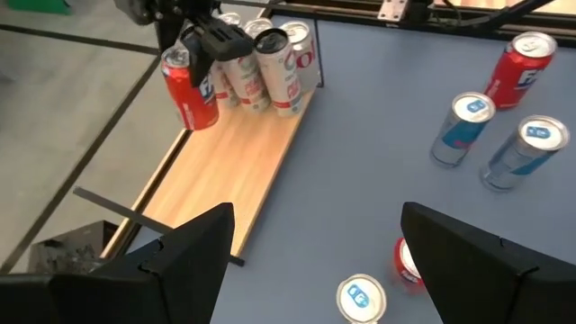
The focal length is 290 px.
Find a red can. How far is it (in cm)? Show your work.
Location: (528, 53)
Opposite edges: (502, 56), (535, 81)
Size in the image = √((535 - 502)² + (81 - 56)²) = 41 px
Actual size ≈ 6.7 cm
Depth = focal length · actual size / size in the image = 290 · 6.7 / 41 = 47.4 cm
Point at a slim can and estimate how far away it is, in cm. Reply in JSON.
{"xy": [274, 52], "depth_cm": 42.8}
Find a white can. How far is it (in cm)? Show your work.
Location: (297, 28)
Opposite edges: (293, 22), (315, 86)
Size in the image = √((315 - 293)² + (86 - 22)²) = 68 px
Actual size ≈ 12.6 cm
Depth = focal length · actual size / size in the image = 290 · 12.6 / 68 = 53.7 cm
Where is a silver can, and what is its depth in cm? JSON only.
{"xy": [538, 139], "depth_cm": 36.3}
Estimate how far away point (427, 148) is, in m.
0.527
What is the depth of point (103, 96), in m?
2.015
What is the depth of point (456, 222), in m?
0.085
